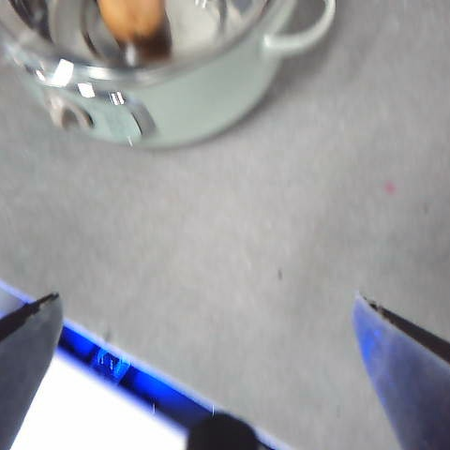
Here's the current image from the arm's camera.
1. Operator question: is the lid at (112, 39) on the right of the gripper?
No
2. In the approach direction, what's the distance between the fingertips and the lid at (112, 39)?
319 millimeters
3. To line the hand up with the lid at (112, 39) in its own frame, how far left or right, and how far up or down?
Left by 96 millimeters / up by 88 millimeters
